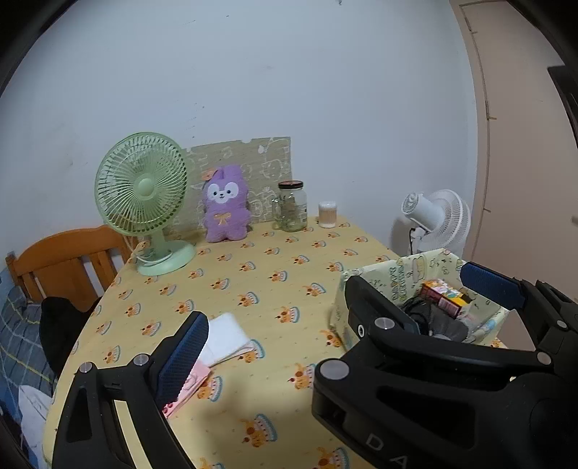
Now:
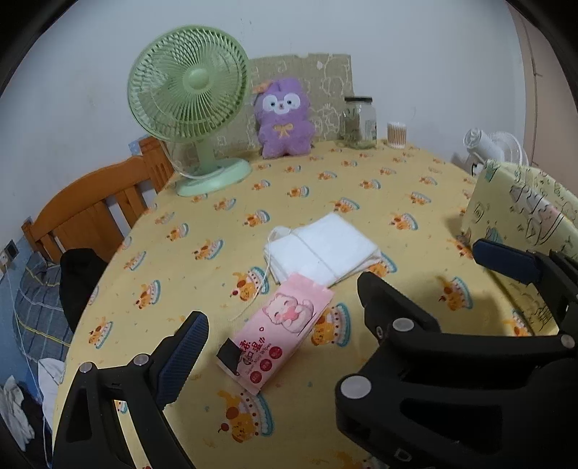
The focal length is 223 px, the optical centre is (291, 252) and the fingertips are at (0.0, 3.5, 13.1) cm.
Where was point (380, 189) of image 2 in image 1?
[285, 281]
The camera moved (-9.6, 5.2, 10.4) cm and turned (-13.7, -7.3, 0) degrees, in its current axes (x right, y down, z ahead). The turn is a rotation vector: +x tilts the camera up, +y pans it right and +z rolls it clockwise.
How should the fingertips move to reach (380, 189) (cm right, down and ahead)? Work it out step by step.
Match in image 1: (285, 281)
Lens distortion: too large to triangulate
Depth by eye ≈ 31.4 cm
Right of the camera ≈ 13.7 cm
Down from the camera ≈ -9.7 cm
Offset = (right, down, depth) - fingertips = (13.7, -9.7, 31.4) - (0.0, 3.5, 13.1) = (13.7, -13.2, 18.3) cm
Between the fingers? no
